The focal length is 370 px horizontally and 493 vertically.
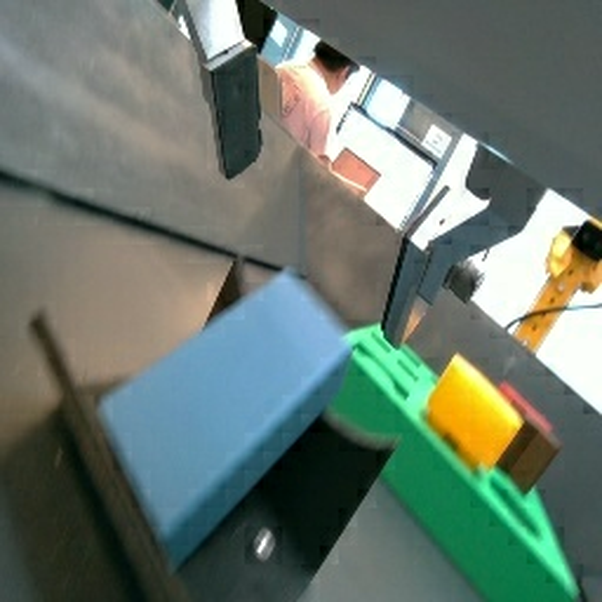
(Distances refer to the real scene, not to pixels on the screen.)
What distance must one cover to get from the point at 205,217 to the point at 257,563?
1.109ft

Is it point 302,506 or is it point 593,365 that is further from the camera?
point 593,365

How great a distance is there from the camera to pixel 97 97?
338mm

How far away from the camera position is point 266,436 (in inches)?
5.65

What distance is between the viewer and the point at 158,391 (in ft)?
0.473

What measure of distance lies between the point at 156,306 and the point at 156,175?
0.495ft

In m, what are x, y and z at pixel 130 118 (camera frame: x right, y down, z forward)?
(-0.165, -0.138, 0.367)

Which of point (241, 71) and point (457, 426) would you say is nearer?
point (241, 71)

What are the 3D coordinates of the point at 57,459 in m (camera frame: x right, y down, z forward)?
(-0.098, 0.050, 0.151)

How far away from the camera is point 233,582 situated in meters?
0.155

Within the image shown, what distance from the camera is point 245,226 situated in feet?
1.716

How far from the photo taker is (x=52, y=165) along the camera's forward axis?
293 mm

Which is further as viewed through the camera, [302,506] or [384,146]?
[384,146]

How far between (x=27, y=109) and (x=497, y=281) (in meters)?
2.562

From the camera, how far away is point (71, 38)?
1.060 ft

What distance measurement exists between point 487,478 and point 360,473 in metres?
0.216

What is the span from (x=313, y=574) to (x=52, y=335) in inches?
5.79

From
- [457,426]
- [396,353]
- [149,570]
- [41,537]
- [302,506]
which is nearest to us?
[149,570]

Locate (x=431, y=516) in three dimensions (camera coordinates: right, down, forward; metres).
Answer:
(0.115, 0.135, 0.304)

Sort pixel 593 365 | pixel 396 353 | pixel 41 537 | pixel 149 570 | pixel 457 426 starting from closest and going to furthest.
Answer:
pixel 149 570 → pixel 41 537 → pixel 457 426 → pixel 396 353 → pixel 593 365

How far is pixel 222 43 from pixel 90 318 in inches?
6.15

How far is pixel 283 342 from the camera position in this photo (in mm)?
166

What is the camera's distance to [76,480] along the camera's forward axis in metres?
0.150
